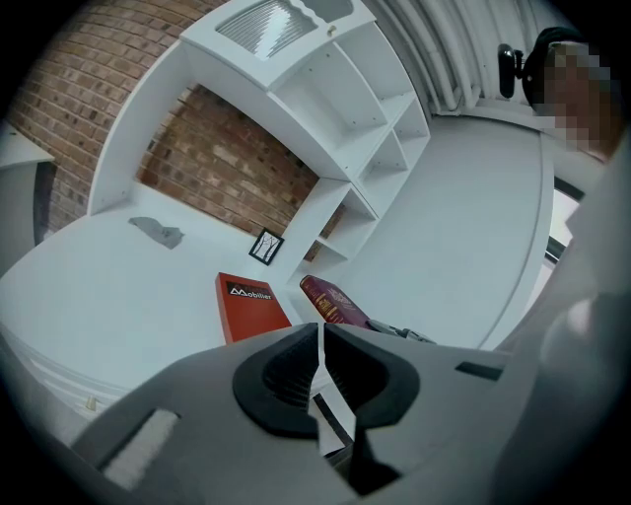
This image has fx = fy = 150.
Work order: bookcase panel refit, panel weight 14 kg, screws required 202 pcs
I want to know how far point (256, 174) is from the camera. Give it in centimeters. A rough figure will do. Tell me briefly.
Depth: 62cm.

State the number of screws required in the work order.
The work order requires 202 screws.

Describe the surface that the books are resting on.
The books are on a smooth white desk or shelf unit.

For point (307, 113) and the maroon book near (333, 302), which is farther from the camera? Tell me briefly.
Farther: point (307, 113)

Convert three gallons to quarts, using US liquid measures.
Three US gallons is 12 quarts.

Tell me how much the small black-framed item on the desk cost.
I can't tell what the black-framed item cost from a photo.

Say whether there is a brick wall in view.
Yes, there's a brick wall.

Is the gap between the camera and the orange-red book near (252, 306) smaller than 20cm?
Nope

